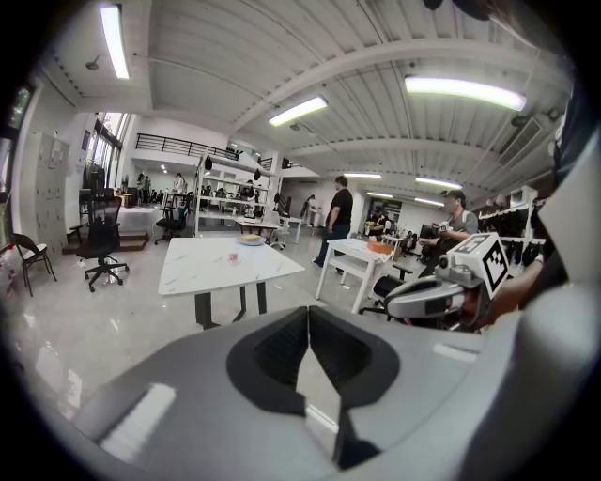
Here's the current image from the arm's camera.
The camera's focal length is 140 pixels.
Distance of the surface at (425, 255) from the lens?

The camera sees the surface at (425, 255) at a depth of 4.70 meters.

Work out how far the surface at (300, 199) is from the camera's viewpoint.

From the lens, the surface at (300, 199) is about 6.40 meters away.

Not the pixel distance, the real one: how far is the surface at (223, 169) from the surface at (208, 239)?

The distance of the surface at (223, 169) from the surface at (208, 239) is about 8.46 meters.

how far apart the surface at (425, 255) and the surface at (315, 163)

The segment joining the surface at (425, 255) and the surface at (315, 163) has a length of 5.75 meters.

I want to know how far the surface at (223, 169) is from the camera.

The surface at (223, 169) sits 7.20 meters from the camera.

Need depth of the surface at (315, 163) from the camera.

The surface at (315, 163) lies at roughly 4.99 meters from the camera.

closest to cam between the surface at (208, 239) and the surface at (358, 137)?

Weighing the surface at (208, 239) against the surface at (358, 137) for camera distance, the nearer is the surface at (208, 239).

